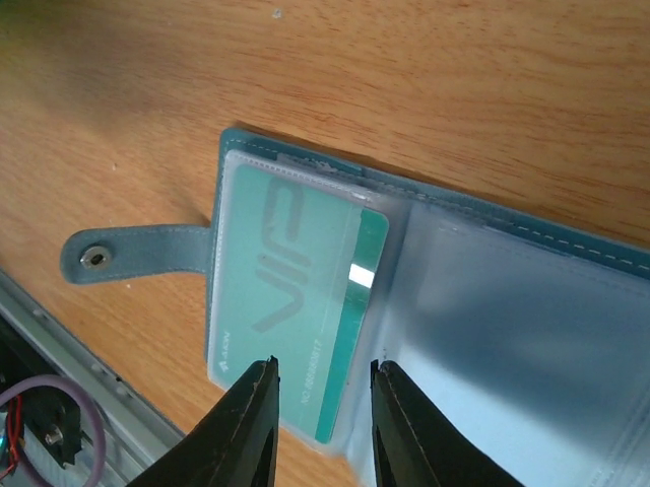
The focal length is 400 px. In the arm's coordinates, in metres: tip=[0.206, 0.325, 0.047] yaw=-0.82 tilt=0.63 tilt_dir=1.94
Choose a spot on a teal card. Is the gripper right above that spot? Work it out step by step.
Teal card: pixel (301, 248)
Where the gripper would land: (374, 340)
Gap right in the image ≈ -0.024 m
Gap up in the image ≈ 0.024 m
Image right, in the arm's axes = (cos(yaw), sin(yaw)) = (cos(-0.82), sin(-0.82)) = (0.682, -0.731)
Image up, in the arm's axes = (-sin(yaw), cos(yaw)) = (0.731, 0.682)
Move = gap right × image right + gap up × image up = -0.024 × (0.682, -0.731) + 0.024 × (0.731, 0.682) = (0.001, 0.034) m
Goal = tip + move = (0.206, 0.325) + (0.001, 0.034) = (0.207, 0.359) m
Distance to move = √(0.001² + 0.034²) = 0.034 m
Lined up (within 0.02 m)? 0.034 ≥ 0.02, so no
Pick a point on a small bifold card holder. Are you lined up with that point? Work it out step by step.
Small bifold card holder: pixel (339, 264)
Where the gripper would land: (374, 340)
Gap right in the image ≈ -0.011 m
Gap up in the image ≈ 0.022 m
Image right, in the arm's axes = (cos(yaw), sin(yaw)) = (cos(-0.82), sin(-0.82)) = (0.682, -0.731)
Image up, in the arm's axes = (-sin(yaw), cos(yaw)) = (0.731, 0.682)
Move = gap right × image right + gap up × image up = -0.011 × (0.682, -0.731) + 0.022 × (0.731, 0.682) = (0.009, 0.023) m
Goal = tip + move = (0.206, 0.325) + (0.009, 0.023) = (0.215, 0.348) m
Distance to move = √(0.009² + 0.023²) = 0.025 m
Lined up (within 0.02 m)? 0.025 ≥ 0.02, so no
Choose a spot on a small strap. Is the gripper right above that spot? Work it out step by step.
Small strap: pixel (103, 254)
Where the gripper would land: (374, 340)
Gap right in the image ≈ -0.093 m
Gap up in the image ≈ 0.017 m
Image right, in the arm's axes = (cos(yaw), sin(yaw)) = (cos(-0.82), sin(-0.82)) = (0.682, -0.731)
Image up, in the arm's axes = (-sin(yaw), cos(yaw)) = (0.731, 0.682)
Move = gap right × image right + gap up × image up = -0.093 × (0.682, -0.731) + 0.017 × (0.731, 0.682) = (-0.051, 0.080) m
Goal = tip + move = (0.206, 0.325) + (-0.051, 0.080) = (0.155, 0.405) m
Distance to move = √((-0.051)² + 0.080²) = 0.095 m
Lined up (within 0.02 m)? 0.095 ≥ 0.02, so no
